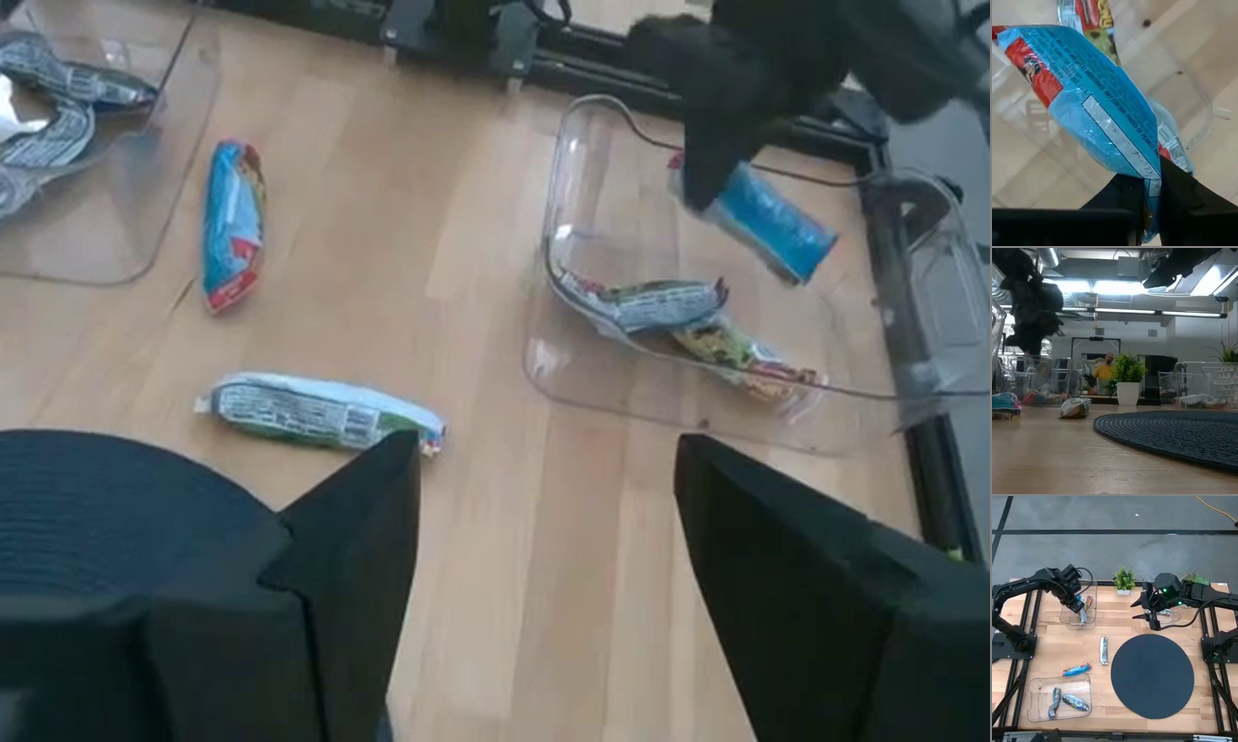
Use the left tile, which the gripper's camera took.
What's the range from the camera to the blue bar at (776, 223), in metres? 0.377 metres
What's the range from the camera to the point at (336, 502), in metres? 0.081 metres
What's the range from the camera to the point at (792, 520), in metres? 0.074 metres
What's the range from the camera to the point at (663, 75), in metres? 0.288 metres
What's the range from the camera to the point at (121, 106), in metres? 0.453 metres
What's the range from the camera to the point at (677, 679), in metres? 0.345 metres
